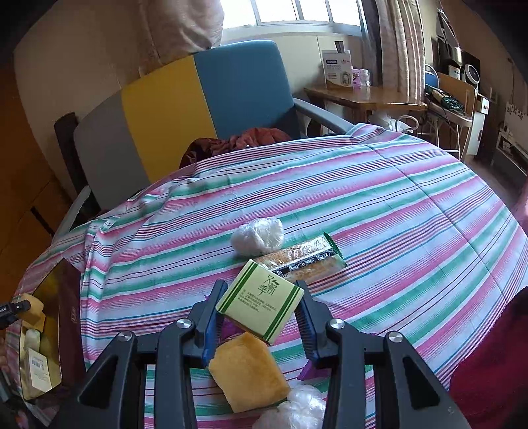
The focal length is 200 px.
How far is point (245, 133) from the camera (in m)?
0.59
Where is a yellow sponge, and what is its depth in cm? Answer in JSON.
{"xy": [246, 373], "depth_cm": 14.0}
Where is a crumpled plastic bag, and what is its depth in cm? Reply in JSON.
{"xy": [257, 238], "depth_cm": 24.9}
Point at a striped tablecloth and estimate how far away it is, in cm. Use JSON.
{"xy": [379, 205], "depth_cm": 28.2}
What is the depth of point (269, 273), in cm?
9.4
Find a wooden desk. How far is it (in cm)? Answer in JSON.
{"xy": [363, 99], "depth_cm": 65.5}
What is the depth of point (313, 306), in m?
0.09
